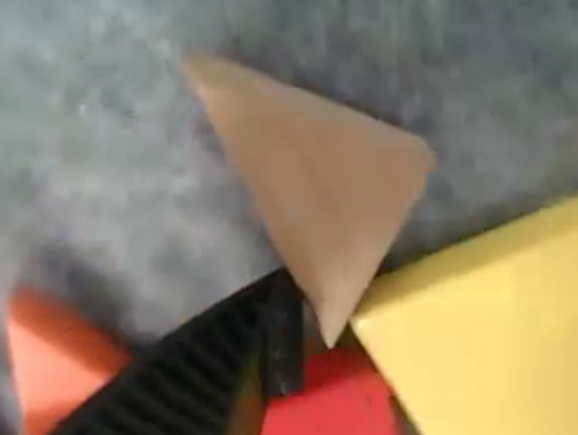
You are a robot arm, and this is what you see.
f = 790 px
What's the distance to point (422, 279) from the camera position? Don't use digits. one hundred twelve millimetres
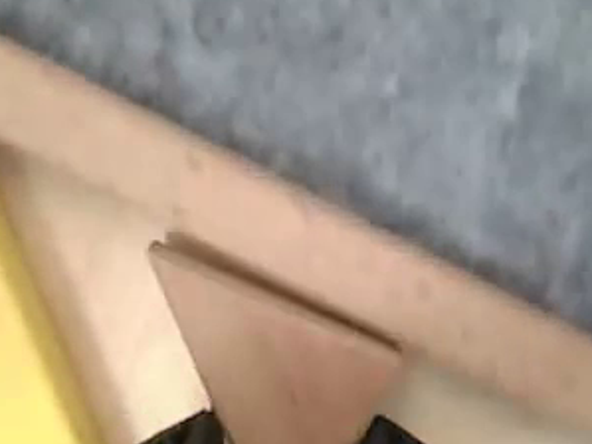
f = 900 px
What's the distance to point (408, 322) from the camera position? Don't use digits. one hundred fifteen millimetres
